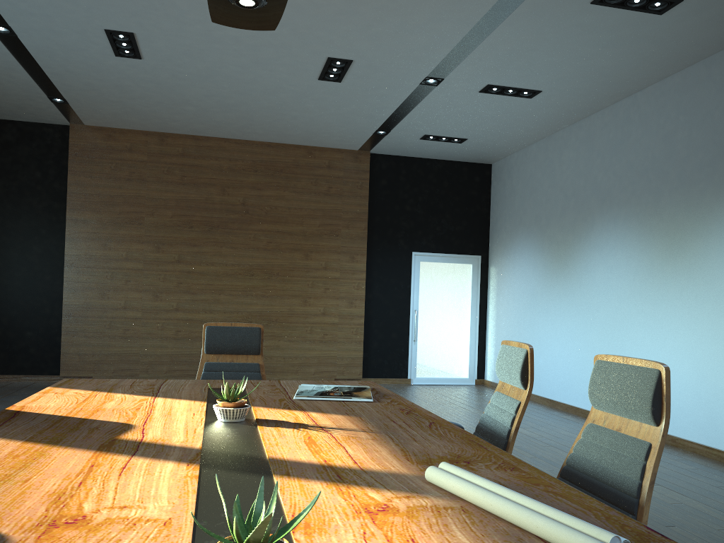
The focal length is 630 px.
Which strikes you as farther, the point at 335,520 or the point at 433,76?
the point at 433,76

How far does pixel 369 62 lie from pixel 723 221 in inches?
144

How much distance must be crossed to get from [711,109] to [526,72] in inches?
69.6

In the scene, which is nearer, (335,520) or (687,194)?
(335,520)

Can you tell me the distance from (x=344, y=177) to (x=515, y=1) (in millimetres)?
5141

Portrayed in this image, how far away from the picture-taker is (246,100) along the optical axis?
7653 millimetres

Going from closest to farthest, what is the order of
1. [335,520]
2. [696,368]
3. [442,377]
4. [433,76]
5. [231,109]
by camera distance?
[335,520], [696,368], [433,76], [231,109], [442,377]

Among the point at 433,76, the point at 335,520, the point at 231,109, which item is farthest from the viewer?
the point at 231,109

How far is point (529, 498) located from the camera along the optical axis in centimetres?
141

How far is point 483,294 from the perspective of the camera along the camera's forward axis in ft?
34.4

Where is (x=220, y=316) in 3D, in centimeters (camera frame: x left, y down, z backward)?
(212, 24, -943)

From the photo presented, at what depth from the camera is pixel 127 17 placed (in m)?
5.48

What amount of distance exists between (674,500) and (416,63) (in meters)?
4.55

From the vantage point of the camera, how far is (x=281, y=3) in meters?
2.68

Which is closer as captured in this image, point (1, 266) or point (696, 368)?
point (696, 368)

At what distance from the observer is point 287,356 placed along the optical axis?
9.66 meters

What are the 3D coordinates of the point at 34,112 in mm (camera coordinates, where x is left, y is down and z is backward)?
(4409, -2540, -8445)

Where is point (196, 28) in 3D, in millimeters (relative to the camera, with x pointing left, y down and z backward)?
(1499, -2457, -5662)

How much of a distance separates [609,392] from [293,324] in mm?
7707

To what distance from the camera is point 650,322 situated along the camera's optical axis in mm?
6531

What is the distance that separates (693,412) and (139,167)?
7.77m

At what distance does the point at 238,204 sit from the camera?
949 centimetres

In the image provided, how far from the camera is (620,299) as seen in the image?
23.1ft
